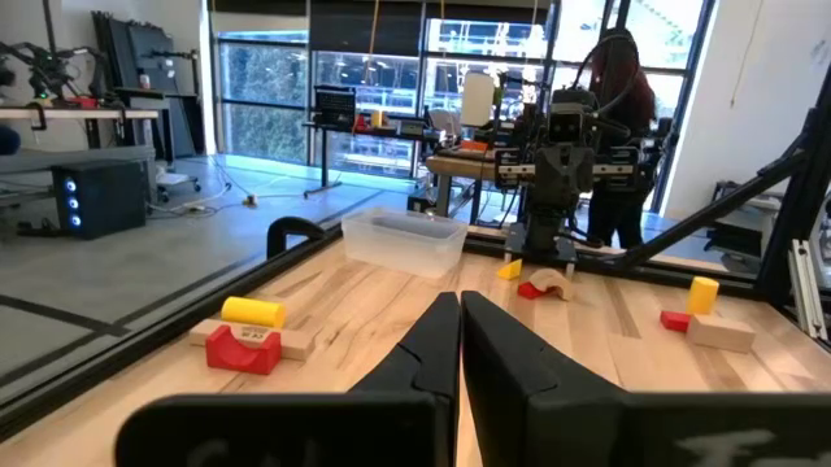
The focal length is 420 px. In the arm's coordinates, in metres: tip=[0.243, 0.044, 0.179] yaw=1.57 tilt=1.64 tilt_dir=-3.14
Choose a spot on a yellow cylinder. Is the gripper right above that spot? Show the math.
Yellow cylinder: pixel (243, 310)
Spot straight below the gripper: below the picture
Gap right in the picture ≈ -0.185 m
Gap up in the picture ≈ 0.316 m
Picture right, in the arm's axes = (cos(yaw), sin(yaw)) = (cos(1.57), sin(1.57)) = (0.001, 1.000)
Picture up, in the arm's axes = (-sin(yaw), cos(yaw)) = (-1.000, 0.001)
Move = gap right × picture right + gap up × picture up = -0.185 × (0.001, 1.000) + 0.316 × (-1.000, 0.001) = (-0.316, -0.185) m
Target = tip + move = (0.243, 0.044) + (-0.316, -0.185) = (-0.073, -0.141) m
Length of the move = √((-0.316)² + (-0.185)²) = 0.366 m
Lined up (within 0.02 m)? 0.366 ≥ 0.02, so no
